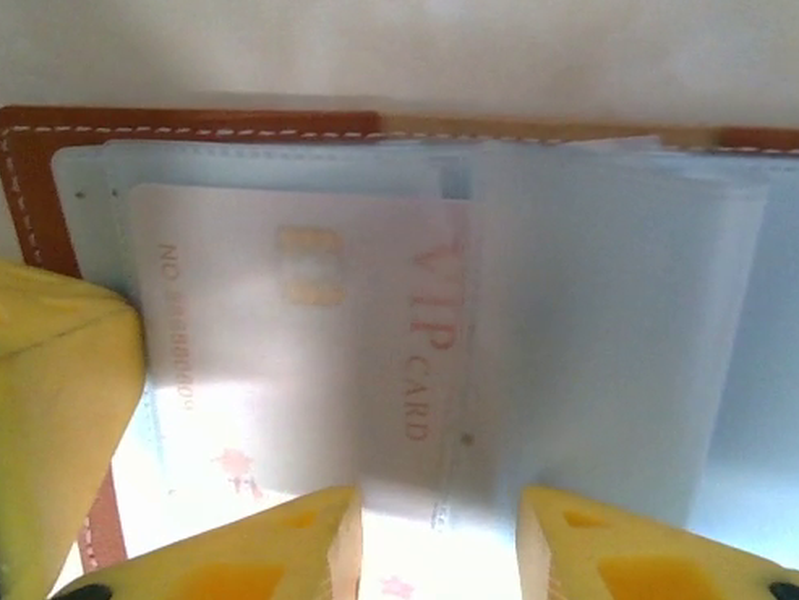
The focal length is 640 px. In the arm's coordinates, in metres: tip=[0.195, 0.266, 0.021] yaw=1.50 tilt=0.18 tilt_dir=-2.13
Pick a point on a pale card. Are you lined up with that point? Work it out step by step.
Pale card: at (307, 351)
Spot straight below the gripper: (446, 488)
Error right in the image ≈ -0.022 m
Error up in the image ≈ 0.023 m
Image right, in the arm's axes = (cos(yaw), sin(yaw)) = (cos(1.50), sin(1.50)) = (0.071, 0.997)
Image up, in the arm's axes = (-sin(yaw), cos(yaw)) = (-0.997, 0.071)
Move = error right × image right + error up × image up = -0.022 × (0.071, 0.997) + 0.023 × (-0.997, 0.071) = (-0.024, -0.020) m
Goal = tip + move = (0.195, 0.266) + (-0.024, -0.020) = (0.171, 0.246) m
Distance to move = √((-0.024)² + (-0.020)²) = 0.031 m
Lined up (within 0.02 m)? 0.031 ≥ 0.02, so no
